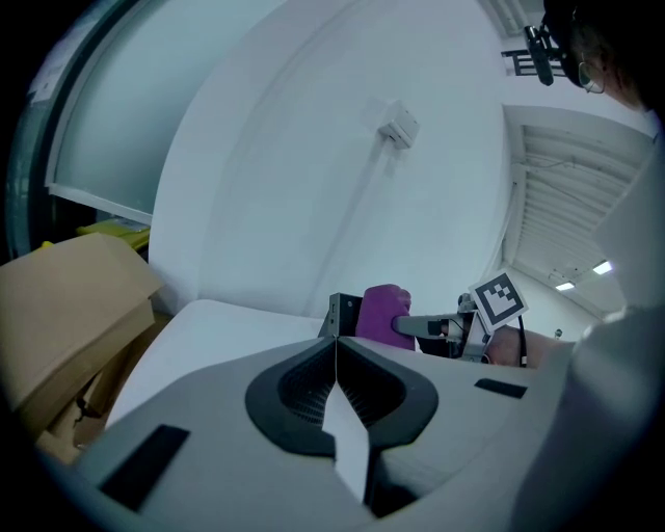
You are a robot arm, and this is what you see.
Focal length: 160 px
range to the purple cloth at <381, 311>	25.1 centimetres
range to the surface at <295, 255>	31.6 centimetres
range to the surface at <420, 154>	35.5 centimetres
